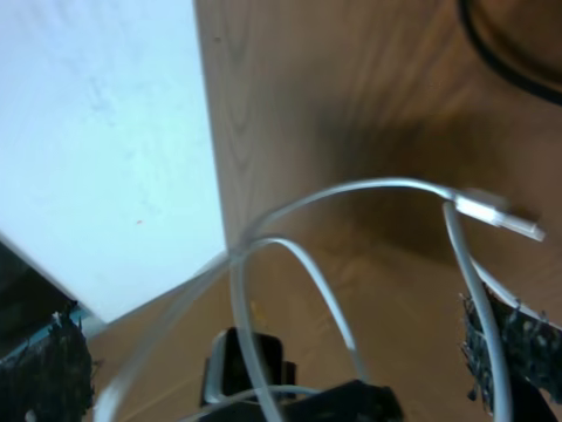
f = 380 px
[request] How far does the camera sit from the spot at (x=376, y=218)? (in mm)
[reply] 306
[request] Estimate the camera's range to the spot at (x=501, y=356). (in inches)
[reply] 3.0
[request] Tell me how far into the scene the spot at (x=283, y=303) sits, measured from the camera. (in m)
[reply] 0.681
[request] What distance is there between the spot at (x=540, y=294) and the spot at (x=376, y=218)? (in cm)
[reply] 12.5
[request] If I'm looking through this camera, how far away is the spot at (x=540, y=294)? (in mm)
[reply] 204
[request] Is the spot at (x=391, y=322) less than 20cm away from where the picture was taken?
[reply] no
